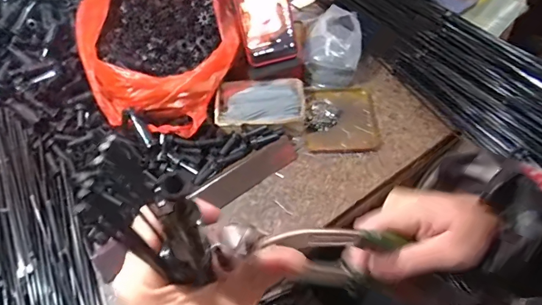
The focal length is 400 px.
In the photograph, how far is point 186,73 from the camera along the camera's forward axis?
22.08 inches

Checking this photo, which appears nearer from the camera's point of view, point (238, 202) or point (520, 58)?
point (238, 202)

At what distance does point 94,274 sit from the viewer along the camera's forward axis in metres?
0.473

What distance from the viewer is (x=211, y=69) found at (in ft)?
1.853

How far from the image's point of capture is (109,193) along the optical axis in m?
0.528

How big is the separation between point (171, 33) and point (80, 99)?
6.42 inches

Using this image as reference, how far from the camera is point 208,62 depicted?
1.837 ft

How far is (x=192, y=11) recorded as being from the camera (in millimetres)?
616

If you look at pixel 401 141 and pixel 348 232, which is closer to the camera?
pixel 348 232

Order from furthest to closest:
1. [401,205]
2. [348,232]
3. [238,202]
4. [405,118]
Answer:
[405,118], [238,202], [401,205], [348,232]

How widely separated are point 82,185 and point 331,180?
0.324 metres

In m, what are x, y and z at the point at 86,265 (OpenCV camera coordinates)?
(-0.216, 0.133, 0.476)

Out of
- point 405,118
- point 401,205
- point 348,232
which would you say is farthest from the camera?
point 405,118

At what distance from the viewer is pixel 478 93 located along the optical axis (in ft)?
1.894

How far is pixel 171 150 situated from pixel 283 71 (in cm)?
20.3

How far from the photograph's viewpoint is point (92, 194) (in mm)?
520

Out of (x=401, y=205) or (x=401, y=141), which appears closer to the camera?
(x=401, y=205)

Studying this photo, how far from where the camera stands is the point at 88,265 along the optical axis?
47.8 centimetres

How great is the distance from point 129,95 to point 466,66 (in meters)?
0.493

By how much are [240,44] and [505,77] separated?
38.6 cm

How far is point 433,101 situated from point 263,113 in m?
0.252

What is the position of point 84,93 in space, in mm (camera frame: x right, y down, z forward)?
(-269, -86, 584)

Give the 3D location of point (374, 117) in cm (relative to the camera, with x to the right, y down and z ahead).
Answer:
(15.4, -5.2, 60.0)
